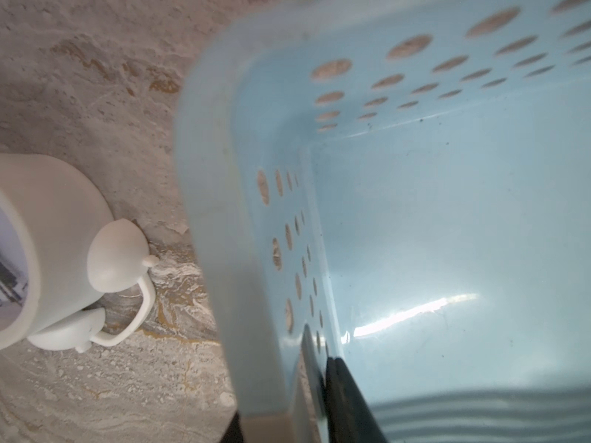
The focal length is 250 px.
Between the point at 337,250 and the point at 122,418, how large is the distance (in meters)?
0.18

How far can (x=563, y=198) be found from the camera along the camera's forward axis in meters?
0.11

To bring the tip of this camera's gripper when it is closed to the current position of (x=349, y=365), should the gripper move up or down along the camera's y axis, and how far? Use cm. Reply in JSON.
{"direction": "down", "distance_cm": 2.2}

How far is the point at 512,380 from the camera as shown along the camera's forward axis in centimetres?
12.5

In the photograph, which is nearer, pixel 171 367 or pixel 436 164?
pixel 436 164

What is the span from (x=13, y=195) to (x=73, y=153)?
0.04 m

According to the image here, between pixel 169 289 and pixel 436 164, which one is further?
pixel 169 289

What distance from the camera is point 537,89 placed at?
0.10m

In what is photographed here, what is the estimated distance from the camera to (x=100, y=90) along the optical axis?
13.1 cm

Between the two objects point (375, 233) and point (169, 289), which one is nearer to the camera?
point (375, 233)

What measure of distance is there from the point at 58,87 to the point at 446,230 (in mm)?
208

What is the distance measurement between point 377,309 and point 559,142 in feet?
0.35

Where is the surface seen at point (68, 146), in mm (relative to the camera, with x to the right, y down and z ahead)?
(-122, -38, 138)

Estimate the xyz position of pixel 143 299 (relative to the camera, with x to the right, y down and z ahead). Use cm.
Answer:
(-8.5, 4.1, 14.1)

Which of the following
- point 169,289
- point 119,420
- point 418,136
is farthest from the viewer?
point 119,420

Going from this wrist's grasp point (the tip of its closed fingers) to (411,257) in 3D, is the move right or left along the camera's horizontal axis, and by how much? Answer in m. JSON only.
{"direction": "right", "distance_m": 0.055}

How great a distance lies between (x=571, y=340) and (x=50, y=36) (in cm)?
29.6

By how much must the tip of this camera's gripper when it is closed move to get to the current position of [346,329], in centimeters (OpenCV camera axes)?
(2.5, 0.2, 3.7)

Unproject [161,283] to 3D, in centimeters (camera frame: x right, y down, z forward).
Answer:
(-7.7, 3.4, 14.5)

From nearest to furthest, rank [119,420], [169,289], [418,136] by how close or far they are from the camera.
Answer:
[418,136] → [169,289] → [119,420]

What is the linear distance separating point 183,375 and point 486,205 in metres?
0.19

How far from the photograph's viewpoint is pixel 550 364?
4.79 inches

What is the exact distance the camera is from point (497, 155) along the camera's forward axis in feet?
0.36

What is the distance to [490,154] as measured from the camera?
111 millimetres

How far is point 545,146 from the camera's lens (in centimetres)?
10.8

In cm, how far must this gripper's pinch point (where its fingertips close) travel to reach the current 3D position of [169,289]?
9.2

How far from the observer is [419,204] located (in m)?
0.12
